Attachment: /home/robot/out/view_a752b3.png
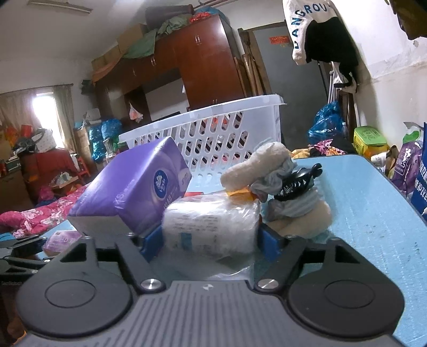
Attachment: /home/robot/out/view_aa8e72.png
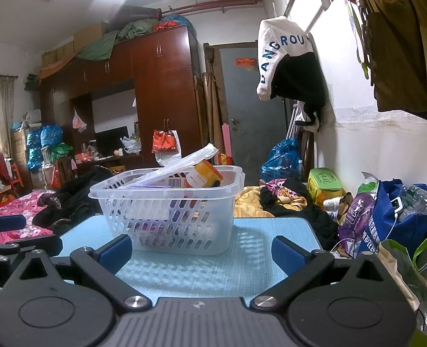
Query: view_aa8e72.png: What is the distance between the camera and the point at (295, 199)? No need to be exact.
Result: Somewhere near 4 feet.
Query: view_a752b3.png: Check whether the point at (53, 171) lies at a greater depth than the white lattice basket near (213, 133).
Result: Yes
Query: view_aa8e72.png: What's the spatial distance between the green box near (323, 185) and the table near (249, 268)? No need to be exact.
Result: My estimate is 3 feet.
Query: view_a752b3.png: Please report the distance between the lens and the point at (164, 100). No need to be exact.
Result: Somewhere near 11 feet.
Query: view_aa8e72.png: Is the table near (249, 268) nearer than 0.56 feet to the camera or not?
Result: No
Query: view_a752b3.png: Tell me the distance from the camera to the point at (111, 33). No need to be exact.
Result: Roughly 9 feet from the viewpoint.
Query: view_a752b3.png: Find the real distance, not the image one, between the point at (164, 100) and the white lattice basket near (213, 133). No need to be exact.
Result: I'd say 11 feet.
